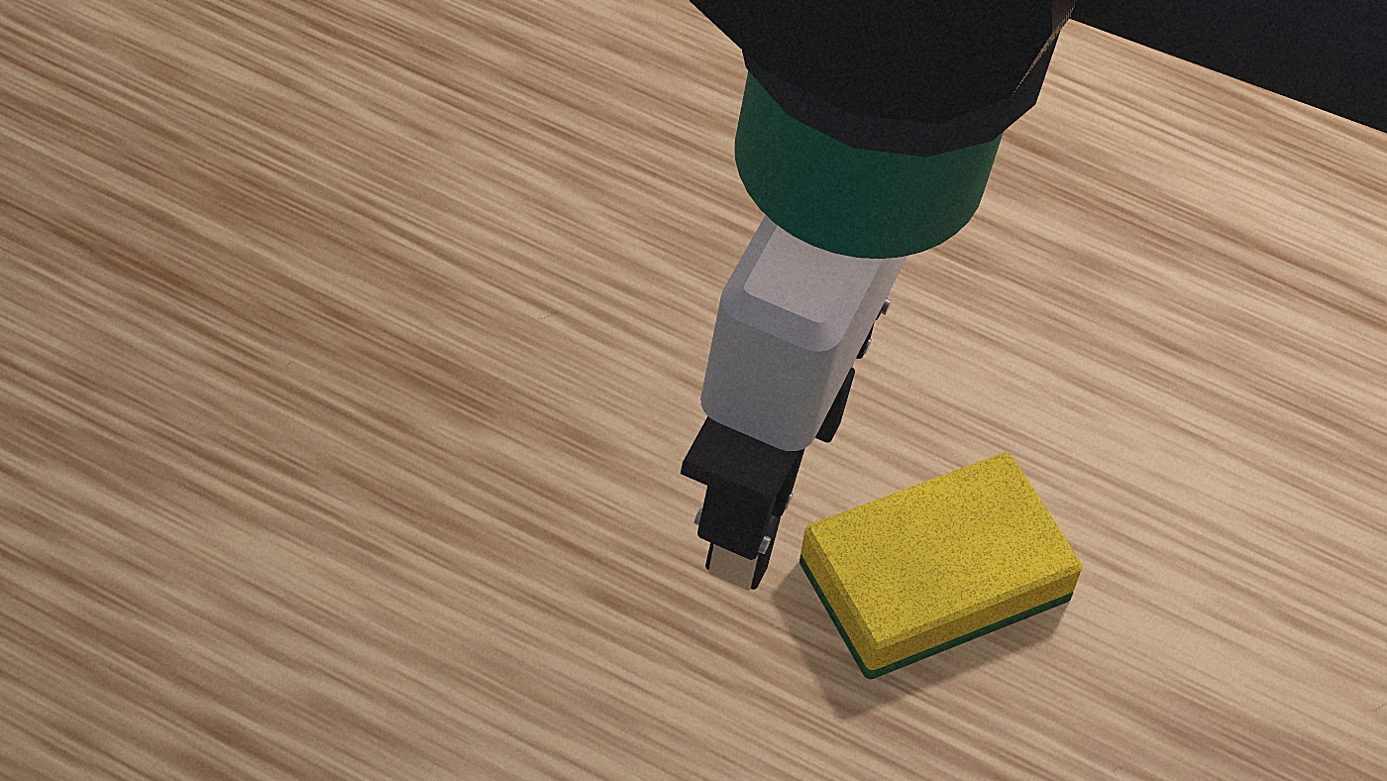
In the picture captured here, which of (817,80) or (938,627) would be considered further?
(938,627)

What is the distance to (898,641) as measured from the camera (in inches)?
36.01

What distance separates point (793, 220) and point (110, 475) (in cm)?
49.3

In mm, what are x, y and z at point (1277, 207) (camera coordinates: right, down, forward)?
(257, -80, 1083)

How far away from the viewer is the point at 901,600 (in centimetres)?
92.3

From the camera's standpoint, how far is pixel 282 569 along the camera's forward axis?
94.5 cm

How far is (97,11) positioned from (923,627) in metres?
0.48

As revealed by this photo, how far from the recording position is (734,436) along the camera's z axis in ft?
1.91

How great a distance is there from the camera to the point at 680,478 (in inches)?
38.60

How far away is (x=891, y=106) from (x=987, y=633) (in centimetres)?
49.8

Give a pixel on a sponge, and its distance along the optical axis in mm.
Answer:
(938,564), 933 mm

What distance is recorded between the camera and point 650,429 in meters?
0.99

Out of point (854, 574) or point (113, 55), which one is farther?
point (113, 55)

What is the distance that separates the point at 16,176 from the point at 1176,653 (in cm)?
52.3

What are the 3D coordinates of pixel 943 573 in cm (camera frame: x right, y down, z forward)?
(9.5, 6.9, 93.1)

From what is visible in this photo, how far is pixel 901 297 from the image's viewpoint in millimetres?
1041

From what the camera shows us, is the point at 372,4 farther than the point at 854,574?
Yes

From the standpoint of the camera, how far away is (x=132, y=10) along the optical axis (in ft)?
3.65
